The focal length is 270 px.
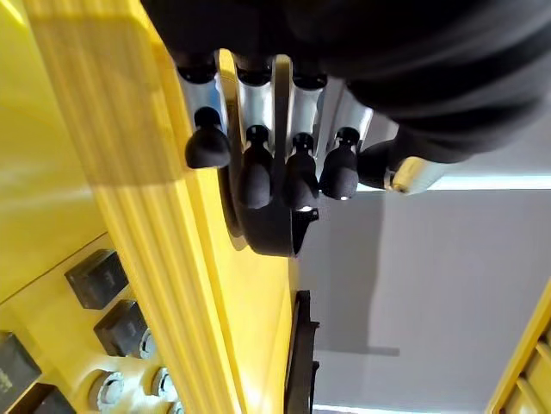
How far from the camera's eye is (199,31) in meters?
0.066

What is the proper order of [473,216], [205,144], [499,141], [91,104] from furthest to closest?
[473,216] → [91,104] → [205,144] → [499,141]

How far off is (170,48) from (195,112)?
0.025m

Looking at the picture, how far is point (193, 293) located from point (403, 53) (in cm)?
17.3

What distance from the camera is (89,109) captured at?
13.7 cm

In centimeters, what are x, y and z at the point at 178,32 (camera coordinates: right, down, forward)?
(-2.6, -4.8, 6.8)

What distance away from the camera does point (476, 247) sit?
85.9 cm

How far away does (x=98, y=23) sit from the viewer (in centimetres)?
11.8

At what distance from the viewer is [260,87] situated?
9.8 centimetres

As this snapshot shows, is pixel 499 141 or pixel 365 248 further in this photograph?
pixel 365 248

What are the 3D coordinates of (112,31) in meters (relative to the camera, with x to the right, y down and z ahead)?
(-0.074, -0.084, 0.117)

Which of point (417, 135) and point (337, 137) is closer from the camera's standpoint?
point (417, 135)

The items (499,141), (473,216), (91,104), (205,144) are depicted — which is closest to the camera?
(499,141)

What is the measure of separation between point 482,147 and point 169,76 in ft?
0.408

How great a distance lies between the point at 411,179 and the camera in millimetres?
92

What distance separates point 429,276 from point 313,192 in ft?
3.255

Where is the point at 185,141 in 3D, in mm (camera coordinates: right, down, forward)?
(-48, -41, 136)

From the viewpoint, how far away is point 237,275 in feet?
0.715

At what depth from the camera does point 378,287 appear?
1002 millimetres

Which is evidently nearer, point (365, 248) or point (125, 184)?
point (125, 184)

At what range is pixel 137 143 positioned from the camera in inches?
5.48

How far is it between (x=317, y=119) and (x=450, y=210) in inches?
34.98

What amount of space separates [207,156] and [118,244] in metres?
0.115
